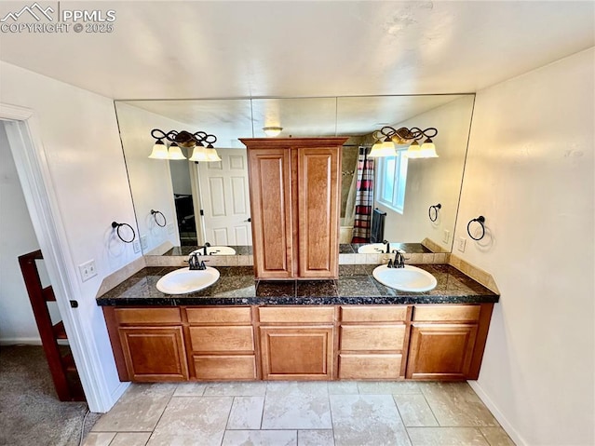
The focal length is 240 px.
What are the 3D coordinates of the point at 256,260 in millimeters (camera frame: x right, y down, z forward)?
(-330, 300, 1958)

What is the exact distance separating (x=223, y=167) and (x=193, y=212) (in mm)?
538

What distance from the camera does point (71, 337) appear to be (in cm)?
165

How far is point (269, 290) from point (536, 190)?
5.94 feet

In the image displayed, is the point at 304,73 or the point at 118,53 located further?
the point at 304,73

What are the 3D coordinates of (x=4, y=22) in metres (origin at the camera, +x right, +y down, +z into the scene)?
(-1.12, -0.76, 0.93)

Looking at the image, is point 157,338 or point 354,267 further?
point 354,267

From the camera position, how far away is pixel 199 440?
1.60 metres

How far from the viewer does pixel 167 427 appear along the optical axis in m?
1.68

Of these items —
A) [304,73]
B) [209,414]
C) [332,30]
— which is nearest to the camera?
[332,30]

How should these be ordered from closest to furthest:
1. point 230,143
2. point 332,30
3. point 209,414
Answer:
point 332,30 < point 209,414 < point 230,143

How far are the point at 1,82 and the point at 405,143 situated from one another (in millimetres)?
2590

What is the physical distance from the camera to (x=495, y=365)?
1736 millimetres

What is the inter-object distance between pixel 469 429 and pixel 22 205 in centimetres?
395

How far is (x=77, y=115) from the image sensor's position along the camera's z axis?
161 cm

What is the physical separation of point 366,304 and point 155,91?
2.18 m

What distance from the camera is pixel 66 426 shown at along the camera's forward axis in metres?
1.69

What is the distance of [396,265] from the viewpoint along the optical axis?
7.04 feet

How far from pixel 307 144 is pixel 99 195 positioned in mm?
1568

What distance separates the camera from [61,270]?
5.03ft

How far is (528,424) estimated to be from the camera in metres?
1.47

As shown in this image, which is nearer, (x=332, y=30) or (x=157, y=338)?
(x=332, y=30)

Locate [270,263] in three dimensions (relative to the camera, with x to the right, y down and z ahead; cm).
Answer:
(-22, 32, 196)
